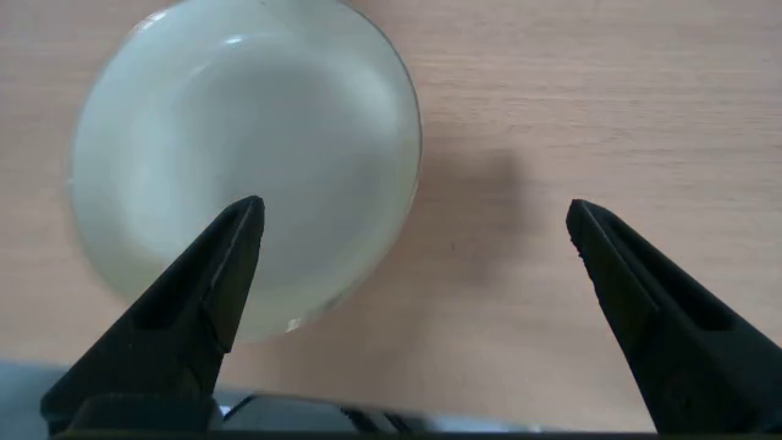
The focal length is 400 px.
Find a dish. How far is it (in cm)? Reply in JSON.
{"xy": [244, 159], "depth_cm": 19.1}
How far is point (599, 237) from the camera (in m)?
0.103
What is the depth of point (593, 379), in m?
0.160
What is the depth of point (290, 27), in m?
0.183
